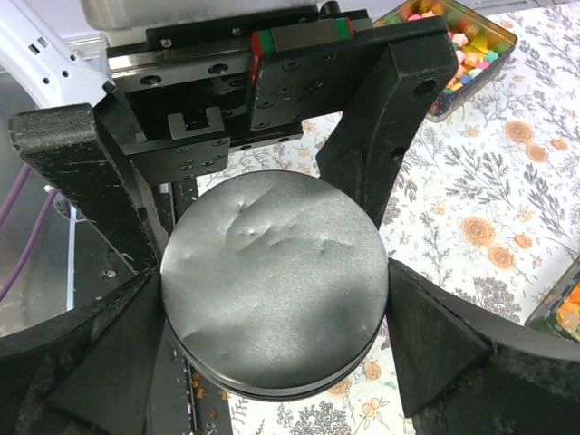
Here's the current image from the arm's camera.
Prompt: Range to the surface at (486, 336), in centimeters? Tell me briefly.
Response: Approximately 7.7cm.

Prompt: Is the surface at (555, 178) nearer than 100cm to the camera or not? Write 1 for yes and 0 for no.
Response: 1

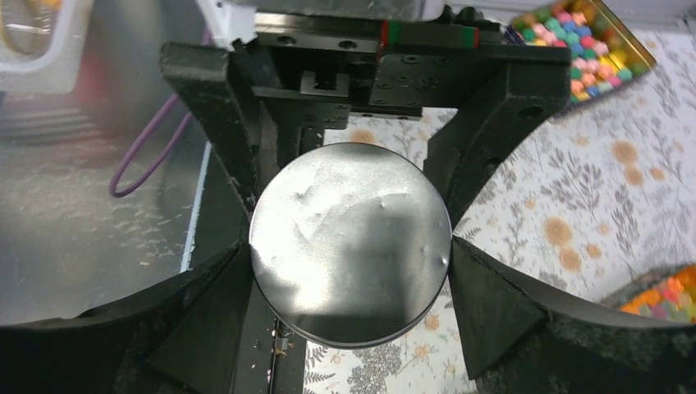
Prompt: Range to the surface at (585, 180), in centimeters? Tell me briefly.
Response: Approximately 52.1cm.

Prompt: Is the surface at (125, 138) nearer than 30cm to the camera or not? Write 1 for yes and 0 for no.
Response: 0

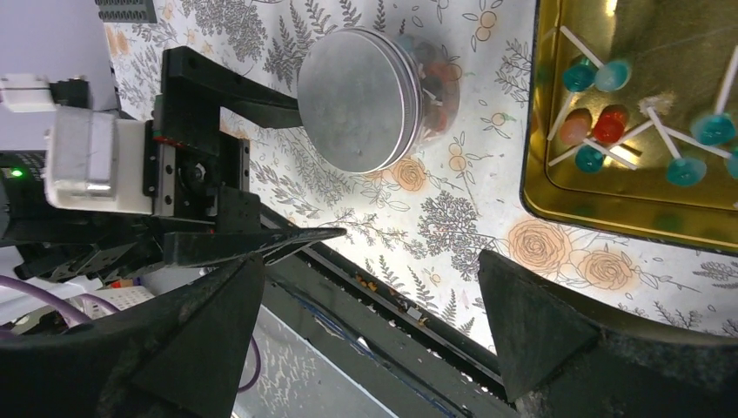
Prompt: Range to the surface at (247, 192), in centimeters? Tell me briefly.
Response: Approximately 30.3cm.

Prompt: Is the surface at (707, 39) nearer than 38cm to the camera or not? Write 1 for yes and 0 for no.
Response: 1

